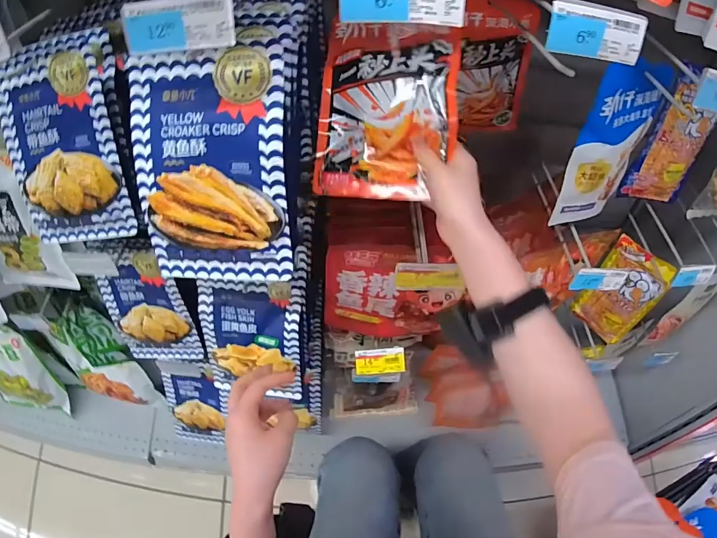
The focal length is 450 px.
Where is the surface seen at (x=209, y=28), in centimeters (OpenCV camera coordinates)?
(-10.4, -16.2, 26.1)

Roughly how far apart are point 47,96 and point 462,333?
0.489m

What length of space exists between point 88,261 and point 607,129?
2.125 feet

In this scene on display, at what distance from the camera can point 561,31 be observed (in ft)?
0.849

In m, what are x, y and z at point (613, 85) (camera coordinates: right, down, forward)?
(0.269, -0.192, 0.388)

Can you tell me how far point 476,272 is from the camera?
0.379 metres

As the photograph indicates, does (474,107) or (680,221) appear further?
(680,221)

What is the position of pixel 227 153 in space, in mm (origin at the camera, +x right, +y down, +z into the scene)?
(-113, -98, 364)

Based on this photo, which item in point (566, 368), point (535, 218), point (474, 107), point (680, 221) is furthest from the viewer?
point (680, 221)

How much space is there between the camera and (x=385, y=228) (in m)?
0.629

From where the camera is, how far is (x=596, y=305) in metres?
0.769

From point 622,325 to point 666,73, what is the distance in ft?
1.670

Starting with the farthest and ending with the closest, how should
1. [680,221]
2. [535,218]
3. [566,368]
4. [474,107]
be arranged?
[680,221] → [535,218] → [474,107] → [566,368]

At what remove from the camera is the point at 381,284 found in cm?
65.5

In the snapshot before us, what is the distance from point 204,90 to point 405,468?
0.694 m

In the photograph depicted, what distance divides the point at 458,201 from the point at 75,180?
404 mm

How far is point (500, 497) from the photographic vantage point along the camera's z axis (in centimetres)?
59.1

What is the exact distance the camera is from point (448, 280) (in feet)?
1.670

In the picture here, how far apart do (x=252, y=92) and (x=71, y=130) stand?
0.729ft

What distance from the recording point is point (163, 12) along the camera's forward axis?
249mm

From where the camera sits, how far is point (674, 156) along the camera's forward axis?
522 mm
